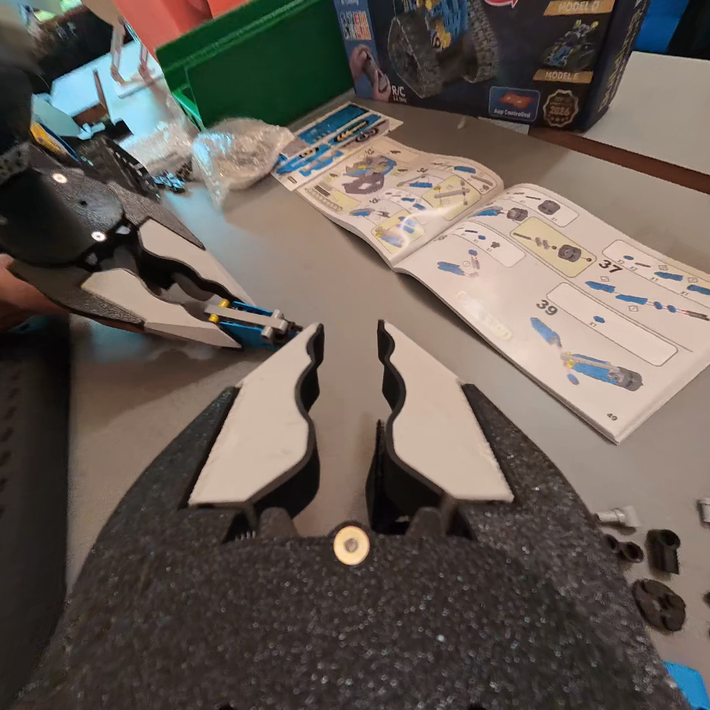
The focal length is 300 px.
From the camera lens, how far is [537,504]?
0.06 meters

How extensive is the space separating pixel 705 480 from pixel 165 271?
349 mm

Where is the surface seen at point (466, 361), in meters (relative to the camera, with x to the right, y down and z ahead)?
(0.073, 0.004, 0.194)

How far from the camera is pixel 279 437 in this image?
0.250ft

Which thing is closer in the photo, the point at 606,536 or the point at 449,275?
the point at 606,536

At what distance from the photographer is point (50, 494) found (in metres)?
0.20

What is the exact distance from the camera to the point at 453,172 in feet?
0.89

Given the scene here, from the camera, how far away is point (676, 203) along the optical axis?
218 mm

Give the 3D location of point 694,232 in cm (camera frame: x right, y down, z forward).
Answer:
(23.1, -8.3, 20.2)

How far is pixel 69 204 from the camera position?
0.19 meters

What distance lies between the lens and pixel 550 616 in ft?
0.14

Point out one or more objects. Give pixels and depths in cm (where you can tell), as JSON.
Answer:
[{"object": "printed box", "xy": [480, 57], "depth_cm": 29.2}, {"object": "sticker sheet", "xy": [338, 134], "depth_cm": 39.8}, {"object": "open instruction booklet", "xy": [519, 276], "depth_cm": 20.8}, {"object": "crumpled clear plastic bag", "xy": [238, 154]}, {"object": "green bin", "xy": [261, 77], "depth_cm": 39.5}]

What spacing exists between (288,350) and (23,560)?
8.70 inches

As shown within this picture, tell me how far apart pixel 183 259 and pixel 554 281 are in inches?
10.40

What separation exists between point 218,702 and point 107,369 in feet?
1.03

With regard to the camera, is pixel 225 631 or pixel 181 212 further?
pixel 181 212

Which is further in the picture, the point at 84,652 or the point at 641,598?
the point at 641,598

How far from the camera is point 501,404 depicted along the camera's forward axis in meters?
0.18
